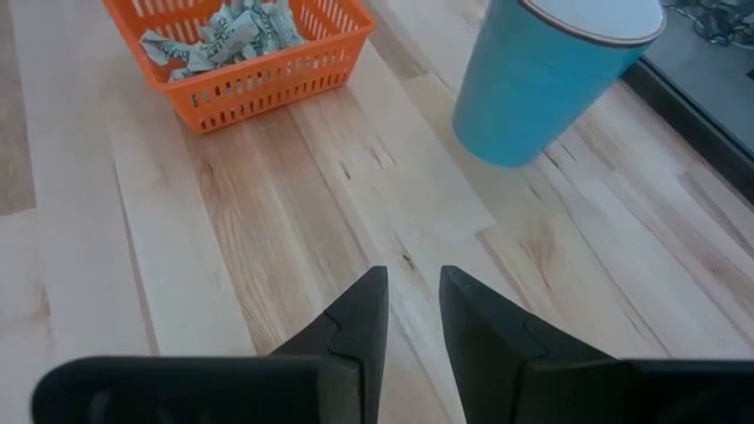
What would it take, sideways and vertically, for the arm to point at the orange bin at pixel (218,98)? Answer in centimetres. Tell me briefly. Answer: Translate 11.3 centimetres left and 4.0 centimetres up.
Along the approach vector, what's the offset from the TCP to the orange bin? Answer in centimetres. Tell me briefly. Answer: Approx. 15.6 centimetres.
